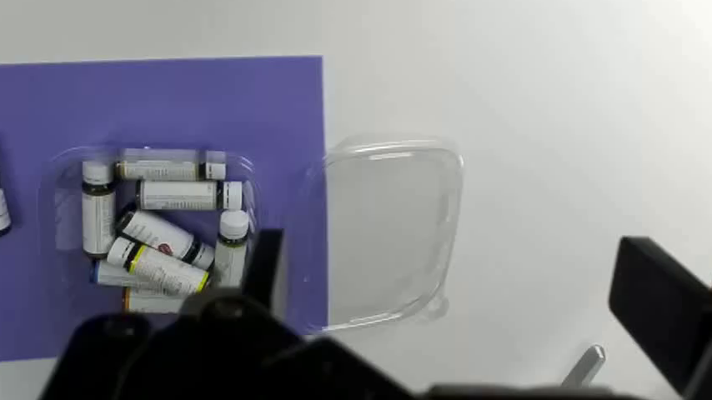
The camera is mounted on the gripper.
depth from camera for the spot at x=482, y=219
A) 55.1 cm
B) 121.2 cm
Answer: A)
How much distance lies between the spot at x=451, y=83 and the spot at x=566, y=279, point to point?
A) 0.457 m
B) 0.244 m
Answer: B)
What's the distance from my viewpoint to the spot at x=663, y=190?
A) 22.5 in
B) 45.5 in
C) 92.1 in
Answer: A)
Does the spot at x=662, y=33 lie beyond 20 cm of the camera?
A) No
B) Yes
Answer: B)
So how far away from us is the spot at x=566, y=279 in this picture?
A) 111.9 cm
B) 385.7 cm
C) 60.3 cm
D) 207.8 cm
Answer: C)
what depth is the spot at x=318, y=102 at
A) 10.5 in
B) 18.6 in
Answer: B)
